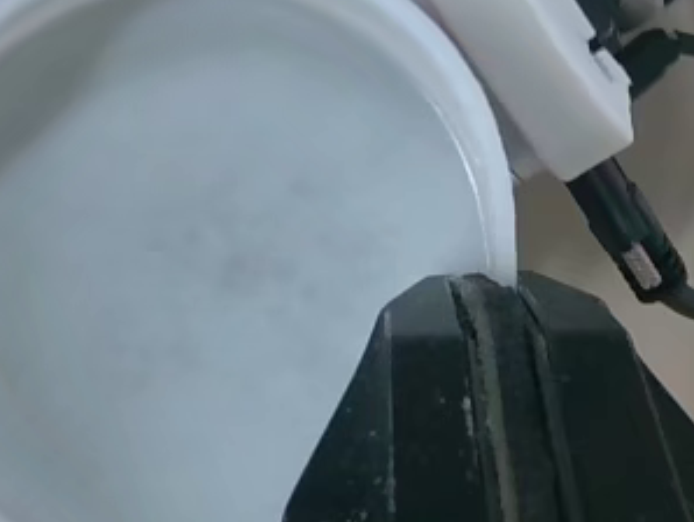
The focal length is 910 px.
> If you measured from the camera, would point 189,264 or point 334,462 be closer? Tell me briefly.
Point 334,462, it seems.
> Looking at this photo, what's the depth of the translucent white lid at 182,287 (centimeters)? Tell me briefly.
The camera is 11.0 centimetres from the translucent white lid at 182,287.
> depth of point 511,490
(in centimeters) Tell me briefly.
Depth: 6.3 centimetres.
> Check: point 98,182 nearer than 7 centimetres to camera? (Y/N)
N
